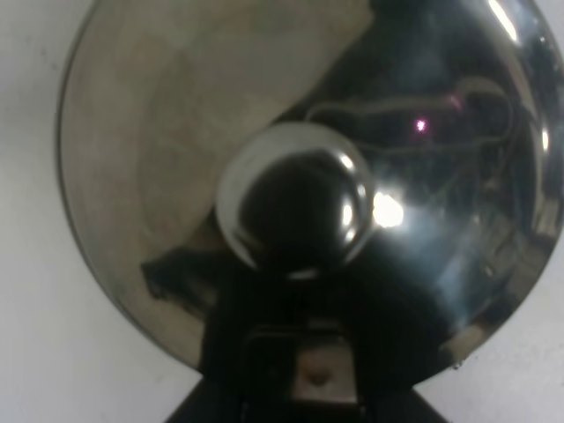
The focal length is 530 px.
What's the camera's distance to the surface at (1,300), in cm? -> about 20.0 cm
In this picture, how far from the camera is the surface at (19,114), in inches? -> about 7.4 in
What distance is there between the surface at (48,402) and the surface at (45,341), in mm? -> about 24 mm
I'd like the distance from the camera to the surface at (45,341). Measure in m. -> about 0.200 m
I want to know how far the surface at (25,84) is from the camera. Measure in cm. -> about 18.6 cm
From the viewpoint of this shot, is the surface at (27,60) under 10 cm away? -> no
